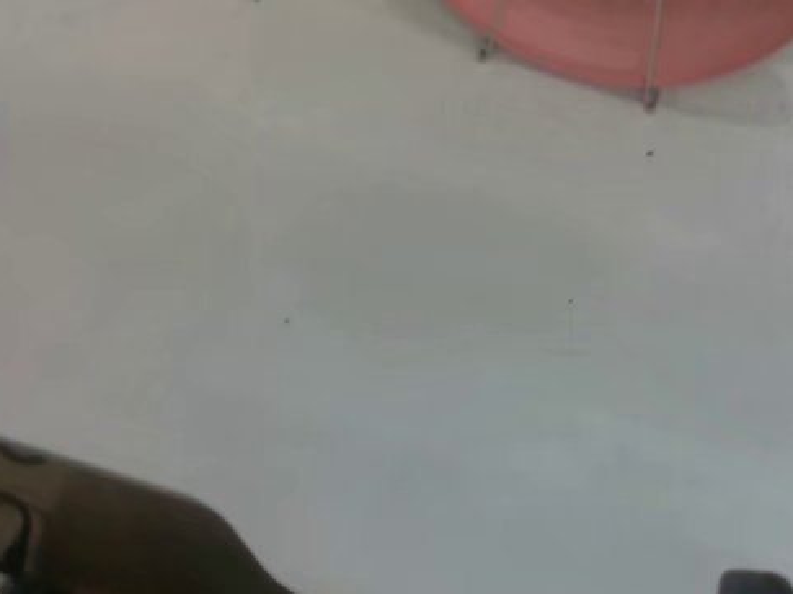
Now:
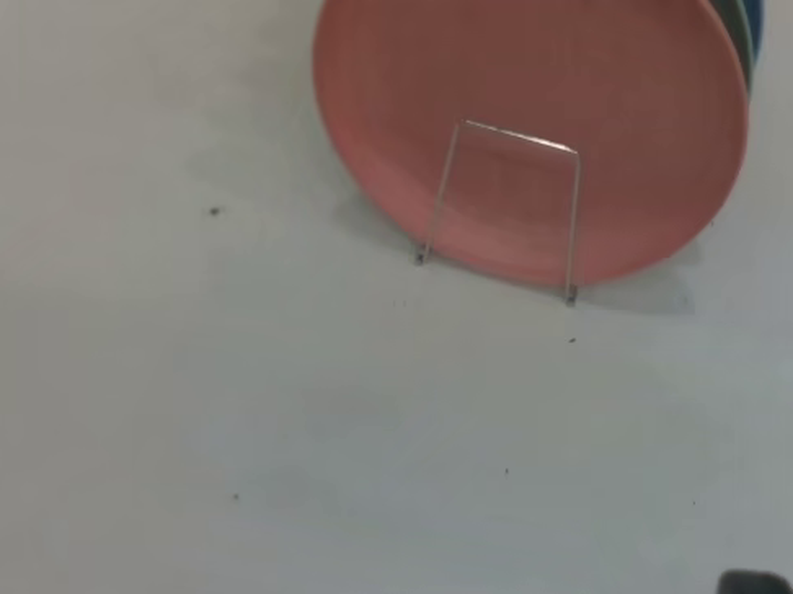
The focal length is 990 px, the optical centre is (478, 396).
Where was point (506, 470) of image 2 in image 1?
[569, 299]
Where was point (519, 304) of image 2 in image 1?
[593, 109]
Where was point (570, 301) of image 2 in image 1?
[649, 106]
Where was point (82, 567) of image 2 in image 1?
[133, 386]
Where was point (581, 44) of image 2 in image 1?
out of view
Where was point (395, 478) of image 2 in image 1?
[450, 305]
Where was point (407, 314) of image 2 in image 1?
[468, 119]
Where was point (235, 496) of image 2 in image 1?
[285, 319]
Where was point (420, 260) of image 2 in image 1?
[483, 56]
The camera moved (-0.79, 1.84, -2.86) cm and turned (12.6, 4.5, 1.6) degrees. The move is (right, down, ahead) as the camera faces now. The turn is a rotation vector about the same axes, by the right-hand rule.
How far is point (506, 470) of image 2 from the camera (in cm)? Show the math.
In image 1: (569, 299)
Lens distortion: small
Corrected for the turn = (569, 299) rotated by (-12.6, -4.5, -1.6) degrees = (491, 516)
Parallax in y = 516 - 470 = 46 px
Pixels from centre = 516 - 396 = 120 px
Depth = (focal length · move down - pixels from centre · move ahead) / parallax = (990 · 1.84 - 120 · (-2.86)) / 46 = (1821.6 - (-343.2)) / 46 = 2164.8 / 46 = 47.1 cm
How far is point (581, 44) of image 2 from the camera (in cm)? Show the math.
In image 1: out of view, so can't triangulate
Depth ≈ 45.4 cm
